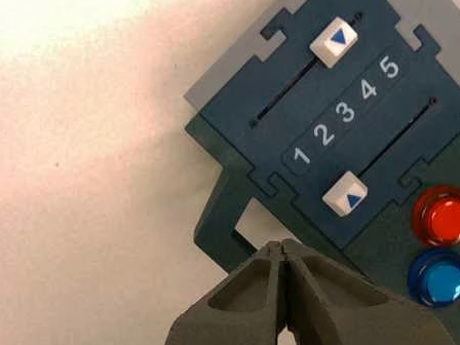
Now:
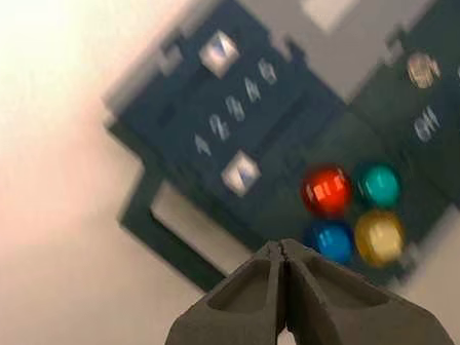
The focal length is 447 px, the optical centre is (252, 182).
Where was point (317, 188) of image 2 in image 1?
[432, 214]
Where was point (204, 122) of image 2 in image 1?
[306, 126]
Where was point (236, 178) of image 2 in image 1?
[339, 196]
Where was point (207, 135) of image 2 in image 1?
[308, 141]
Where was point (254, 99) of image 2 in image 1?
[369, 100]
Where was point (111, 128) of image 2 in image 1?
[188, 125]
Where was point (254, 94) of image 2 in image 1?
[369, 95]
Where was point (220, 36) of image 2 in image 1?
[334, 15]
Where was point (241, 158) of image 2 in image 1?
[347, 175]
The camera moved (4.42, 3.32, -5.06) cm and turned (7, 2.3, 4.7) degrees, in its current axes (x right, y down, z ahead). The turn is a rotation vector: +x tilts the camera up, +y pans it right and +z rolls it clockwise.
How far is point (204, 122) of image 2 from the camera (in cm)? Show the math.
In image 1: (306, 126)
Lens distortion: small
Without the rotation = (306, 126) rotated by (-7, -2.3, -4.7) degrees = (285, 178)
Shift in x = 285 - 204 = 81 px
Pixels from centre = 285 - 252 = 33 px
Depth = (focal length * move right - pixels from centre * move ahead) / shift = (447 * 4.42 - 33 * (-5.06)) / 81 = (1975.74 - (-166.98)) / 81 = 2142.72 / 81 = 26.5 cm
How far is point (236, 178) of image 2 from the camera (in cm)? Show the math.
In image 1: (339, 196)
Lens distortion: small
Without the rotation = (339, 196) rotated by (-7, -2.3, -4.7) degrees = (324, 244)
Shift in x = 324 - 236 = 88 px
Pixels from centre = 324 - 252 = 72 px
Depth = (focal length * move right - pixels from centre * move ahead) / shift = (447 * 4.42 - 72 * (-5.06)) / 88 = (1975.74 - (-364.32)) / 88 = 2340.06 / 88 = 26.6 cm
